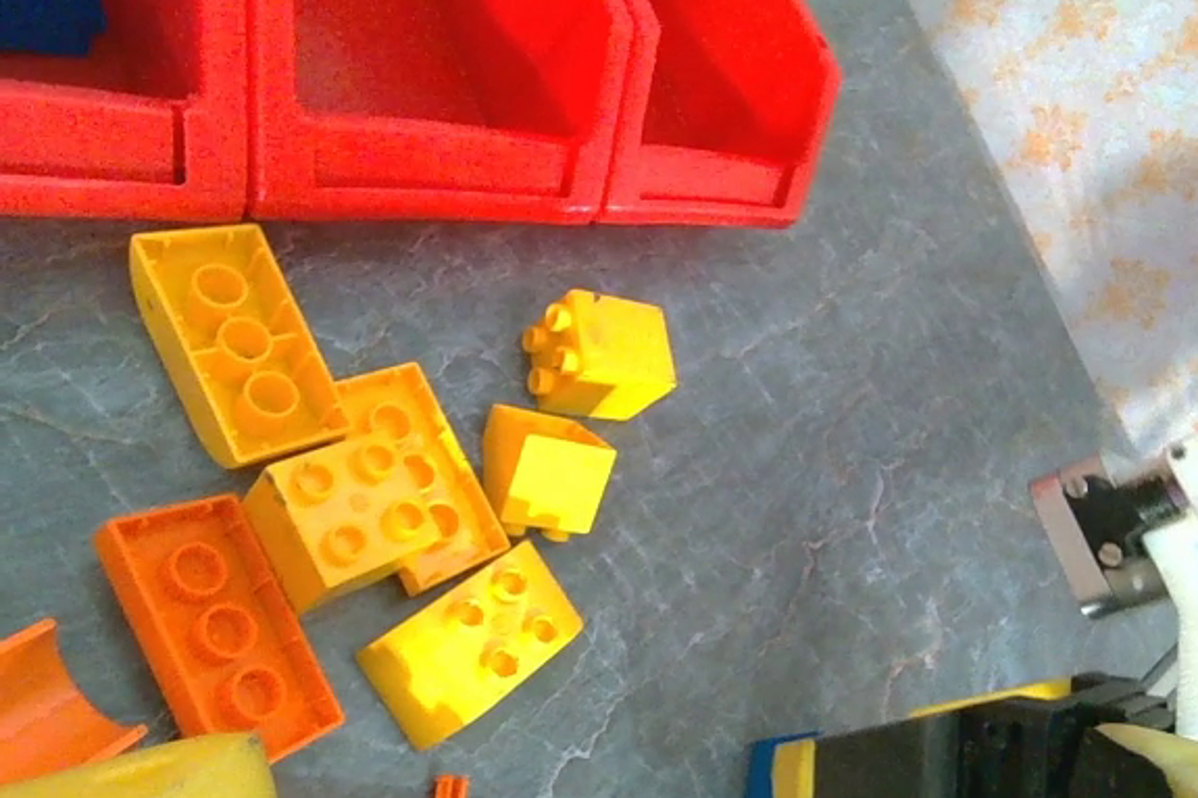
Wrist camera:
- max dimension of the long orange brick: 0.064 meters
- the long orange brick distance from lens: 0.192 meters
